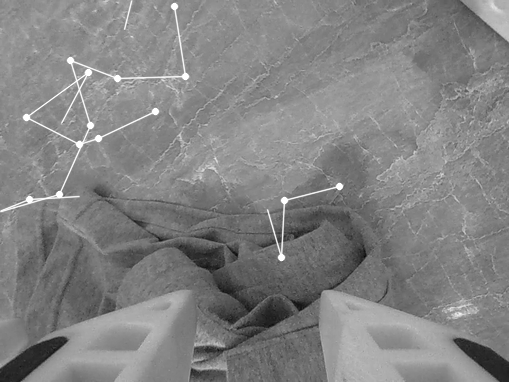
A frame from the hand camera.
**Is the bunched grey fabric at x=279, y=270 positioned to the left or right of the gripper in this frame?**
Right.

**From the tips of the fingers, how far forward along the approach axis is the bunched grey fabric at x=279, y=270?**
~0.080 m.

